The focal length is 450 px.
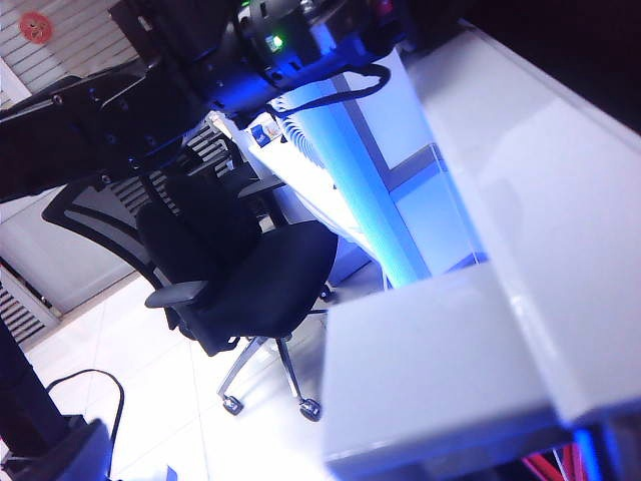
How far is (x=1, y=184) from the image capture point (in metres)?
0.279
